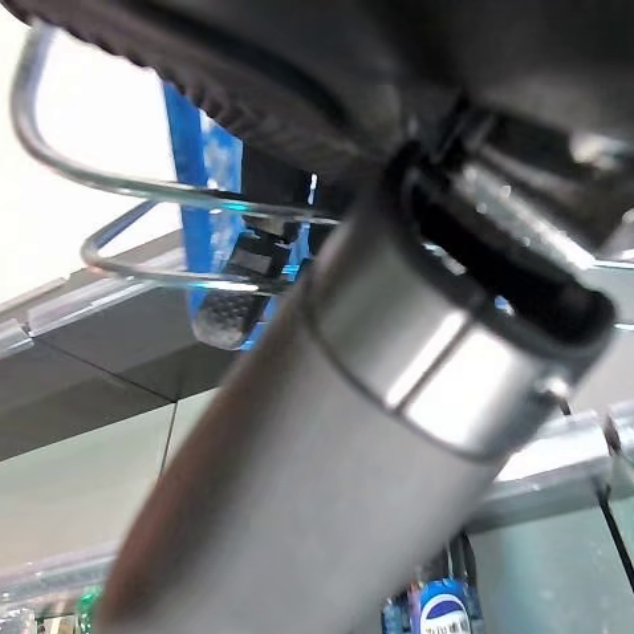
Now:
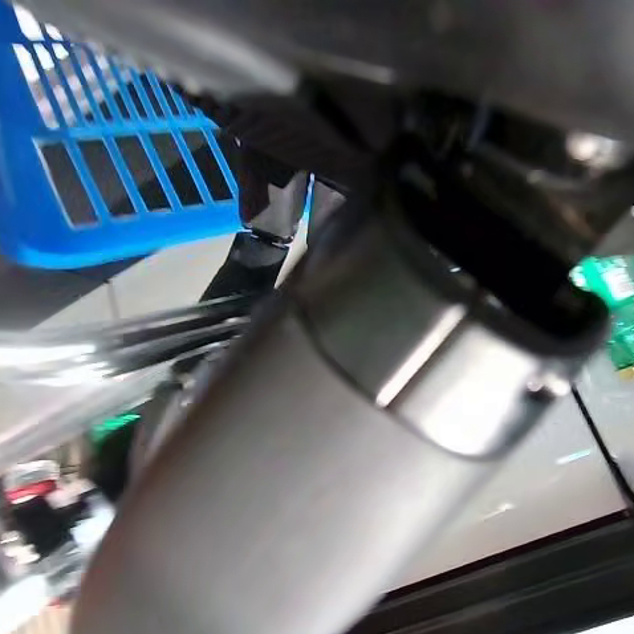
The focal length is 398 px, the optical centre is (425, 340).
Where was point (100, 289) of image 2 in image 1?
[160, 411]
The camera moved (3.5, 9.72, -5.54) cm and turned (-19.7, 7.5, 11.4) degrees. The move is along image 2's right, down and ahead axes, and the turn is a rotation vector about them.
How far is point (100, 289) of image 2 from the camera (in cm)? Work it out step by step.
In image 1: (160, 411)
Lens distortion: small
Corrected for the turn = (160, 411) rotated by (19.7, -7.5, -11.4) degrees = (93, 334)
Shift in y = 334 - 289 = 45 px
Pixels from centre = 334 - 340 = -6 px
Depth = (focal length · move down - pixels from centre · move ahead) / shift = (398 · 9.72 - (-6) · (-5.54)) / 45 = (3868.56 - 33.24) / 45 = 3835.32 / 45 = 85.2 cm
